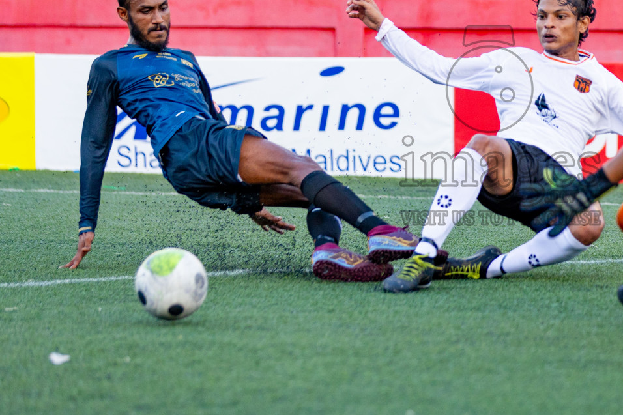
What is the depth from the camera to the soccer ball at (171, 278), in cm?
796.9
